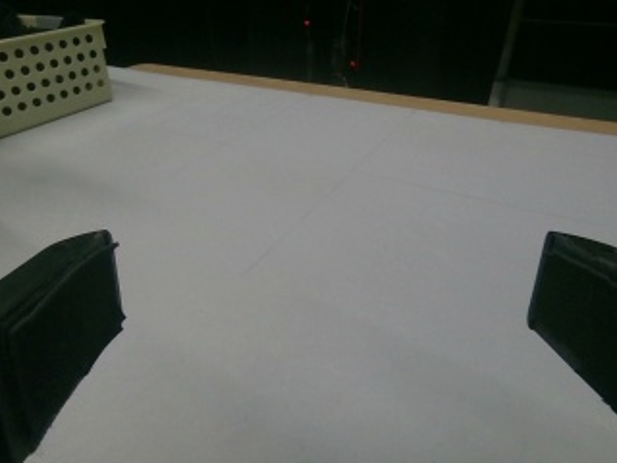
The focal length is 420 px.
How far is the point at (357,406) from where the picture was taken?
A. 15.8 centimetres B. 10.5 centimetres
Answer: A
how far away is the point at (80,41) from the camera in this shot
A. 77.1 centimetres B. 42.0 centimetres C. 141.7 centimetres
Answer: B
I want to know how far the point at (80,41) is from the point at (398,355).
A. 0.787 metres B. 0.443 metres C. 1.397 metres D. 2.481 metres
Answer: B
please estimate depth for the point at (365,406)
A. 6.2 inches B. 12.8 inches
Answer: A
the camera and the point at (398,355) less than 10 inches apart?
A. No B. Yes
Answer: B
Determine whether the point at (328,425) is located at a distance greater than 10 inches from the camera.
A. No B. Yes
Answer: A
